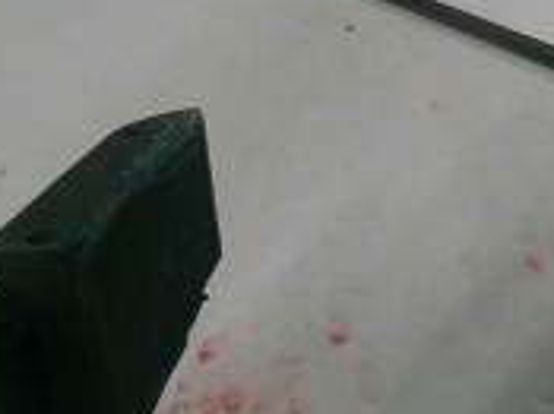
Measured from the camera, is pixel x=258, y=109 farther than pixel x=93, y=162? Write 1 for yes and 0 for no.
1

Measured from the camera, is pixel x=178, y=105 farther than pixel x=460, y=304? Write 1 for yes and 0 for no.
1

Measured from the camera, is pixel x=64, y=121 farther than pixel x=52, y=301? Write 1 for yes and 0 for no.
1

how far away is pixel x=194, y=276 from the camera in this shot
(in centimetres) Tell me briefly.
Somewhere near 10.6cm.

